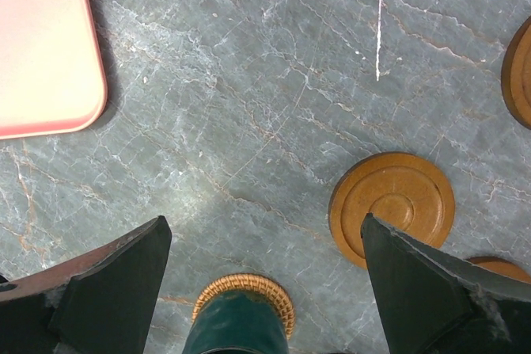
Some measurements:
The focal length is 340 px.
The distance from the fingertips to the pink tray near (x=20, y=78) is 24.9cm.
